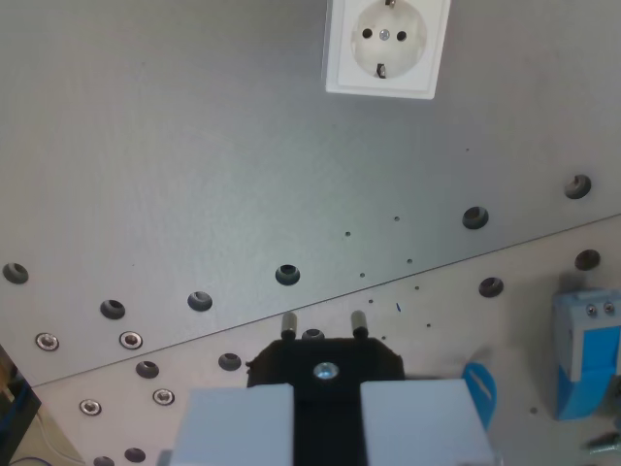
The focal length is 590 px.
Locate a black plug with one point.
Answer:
(325, 362)

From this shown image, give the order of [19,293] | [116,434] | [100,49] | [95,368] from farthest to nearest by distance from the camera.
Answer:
[116,434] > [95,368] > [19,293] > [100,49]

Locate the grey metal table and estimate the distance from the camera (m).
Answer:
[194, 175], 0.397 m

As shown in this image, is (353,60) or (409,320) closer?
(353,60)

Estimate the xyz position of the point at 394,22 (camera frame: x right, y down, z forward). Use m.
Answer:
(0.044, -0.120, 0.320)

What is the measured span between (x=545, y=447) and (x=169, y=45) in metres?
0.443

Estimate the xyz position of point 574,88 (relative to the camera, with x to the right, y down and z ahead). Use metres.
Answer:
(0.165, -0.099, 0.374)

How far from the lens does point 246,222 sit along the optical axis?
0.413m

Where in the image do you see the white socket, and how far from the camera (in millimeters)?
(386, 47), 328 millimeters

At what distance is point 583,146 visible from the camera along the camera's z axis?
1.284 feet

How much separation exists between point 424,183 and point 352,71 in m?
0.113

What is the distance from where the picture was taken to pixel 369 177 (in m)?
0.398

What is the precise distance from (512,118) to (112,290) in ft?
1.003

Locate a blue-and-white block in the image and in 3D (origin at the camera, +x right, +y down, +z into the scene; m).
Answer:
[588, 350], at (0.196, 0.075, 0.421)

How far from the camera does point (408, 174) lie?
0.398 meters

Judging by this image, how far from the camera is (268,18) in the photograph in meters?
0.352

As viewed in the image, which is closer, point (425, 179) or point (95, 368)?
point (425, 179)

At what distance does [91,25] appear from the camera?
1.160ft

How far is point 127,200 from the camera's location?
40.5 cm

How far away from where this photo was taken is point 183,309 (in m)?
0.447

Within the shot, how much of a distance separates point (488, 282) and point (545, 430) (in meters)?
0.162
